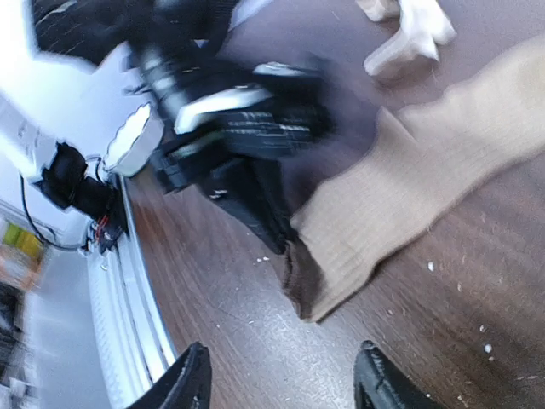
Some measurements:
Question: Is the point at column 515, row 287 located more distant from the camera compared to the point at column 423, row 228?
Answer: nope

Question: distance camera the point at column 143, row 307
Give it in centimetres.
Answer: roughly 28.1 centimetres

Question: need distance the point at column 212, row 128 to the point at column 423, row 228
Give it in centimetres.
Answer: roughly 14.5 centimetres

Question: What's the camera depth reading for the point at column 212, row 128? Give it in centimetres.
Answer: roughly 16.6 centimetres

Question: Check: the point at column 456, row 296 nearer than 7.9 centimetres to camera?
Answer: nope

Question: Report the depth value at the point at column 124, row 12. Give it in centimetres.
Answer: roughly 14.8 centimetres

